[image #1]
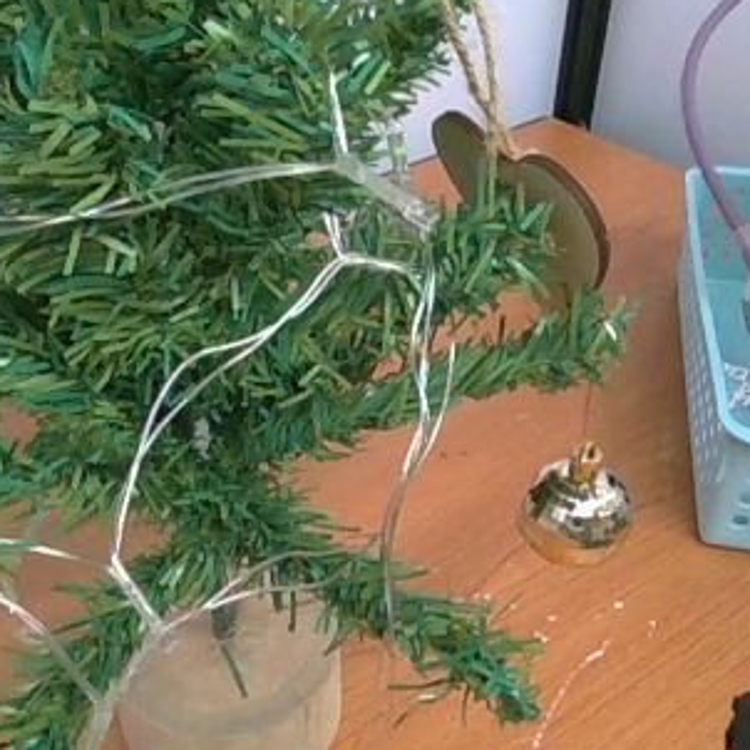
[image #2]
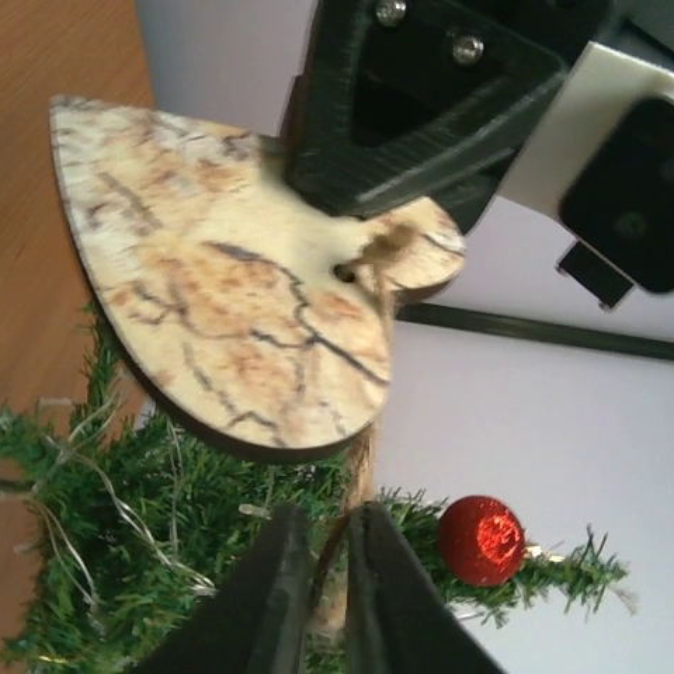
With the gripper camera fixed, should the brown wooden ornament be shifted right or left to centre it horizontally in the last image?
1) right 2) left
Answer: 1) right
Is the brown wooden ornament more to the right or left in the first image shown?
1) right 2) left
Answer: 1) right
